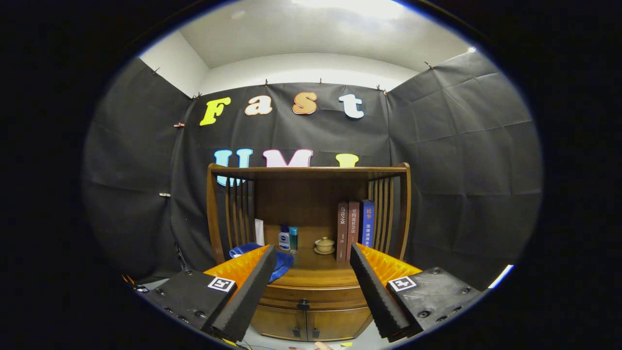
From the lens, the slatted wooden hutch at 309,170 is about 39.2 cm away.
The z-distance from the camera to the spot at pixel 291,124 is 115.6 cm.
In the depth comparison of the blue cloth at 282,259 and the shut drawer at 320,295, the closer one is the shut drawer.
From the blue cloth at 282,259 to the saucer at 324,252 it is 21.0 cm.
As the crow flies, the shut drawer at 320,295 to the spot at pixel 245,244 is 33.2 cm.
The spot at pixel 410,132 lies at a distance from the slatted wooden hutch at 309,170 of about 103.7 cm.
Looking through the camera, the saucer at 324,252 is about 60.4 cm away.
